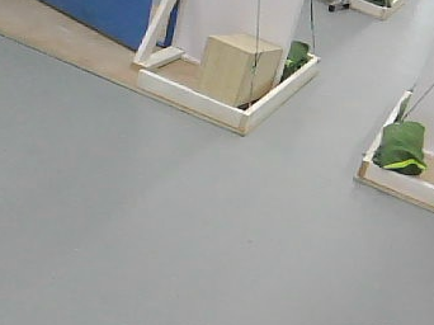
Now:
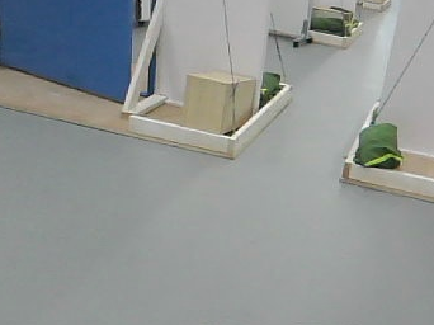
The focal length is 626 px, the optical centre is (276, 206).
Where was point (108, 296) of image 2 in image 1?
[77, 288]
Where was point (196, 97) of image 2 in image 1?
[214, 61]
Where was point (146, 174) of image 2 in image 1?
[146, 141]
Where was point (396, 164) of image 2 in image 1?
[417, 172]
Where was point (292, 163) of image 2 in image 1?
[306, 150]
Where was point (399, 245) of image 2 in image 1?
[406, 268]
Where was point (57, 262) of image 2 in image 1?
[29, 236]
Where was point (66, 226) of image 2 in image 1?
[47, 193]
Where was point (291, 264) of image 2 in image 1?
[286, 276]
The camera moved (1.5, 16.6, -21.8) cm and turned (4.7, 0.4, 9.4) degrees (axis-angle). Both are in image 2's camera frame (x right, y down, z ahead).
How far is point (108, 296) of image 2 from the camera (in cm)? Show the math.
Match in image 1: (77, 288)
Lens distortion: small
With the camera's turn undone = (77, 288) rotated by (-4.7, -0.4, -9.4) degrees = (90, 374)
Parallax in y = 374 - 296 = 78 px
Pixels from centre = 374 - 206 = 168 px
Depth = (focal length · move down - pixels from centre · move ahead) / parallax = (626 · 16.6 - 168 · (-21.8)) / 78 = (10391.6 - (-3662.4)) / 78 = 14054 / 78 = 180.2 cm
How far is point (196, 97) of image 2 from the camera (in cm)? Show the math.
Match in image 1: (214, 61)
Lens distortion: small
With the camera's turn undone = (214, 61) rotated by (-4.7, -0.4, -9.4) degrees = (192, 126)
Parallax in y = 126 - 97 = 29 px
Pixels from centre = 126 - 206 = -80 px
Depth = (focal length · move down - pixels from centre · move ahead) / parallax = (626 · 16.6 - (-80) · (-21.8)) / 29 = (10391.6 - 1744) / 29 = 8647.6 / 29 = 298.2 cm
